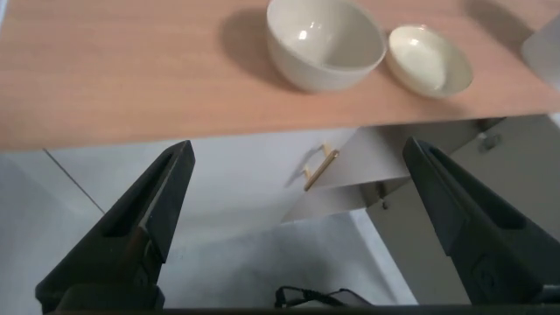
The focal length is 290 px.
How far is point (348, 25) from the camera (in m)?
0.37
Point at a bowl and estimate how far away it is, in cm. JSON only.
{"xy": [429, 64], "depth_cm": 44.4}
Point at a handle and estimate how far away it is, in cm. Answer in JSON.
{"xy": [331, 153], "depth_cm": 47.1}
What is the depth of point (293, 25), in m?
0.36
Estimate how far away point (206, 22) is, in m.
0.34
